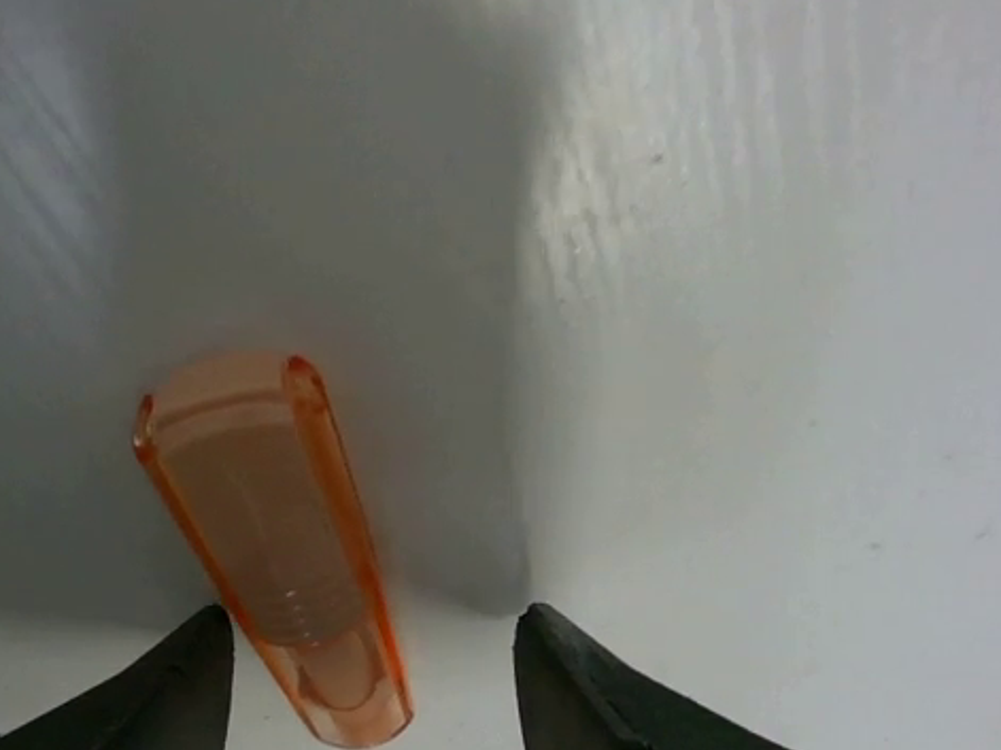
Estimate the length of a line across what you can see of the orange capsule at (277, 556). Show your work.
Physical span ≈ 2.5 cm
Edges: (210, 577), (366, 529)
Span in pixels = √((366 − 210)² + (577 − 529)²) = 163 px
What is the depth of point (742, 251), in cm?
11.3
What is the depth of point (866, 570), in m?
0.156
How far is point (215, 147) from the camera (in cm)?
9.9
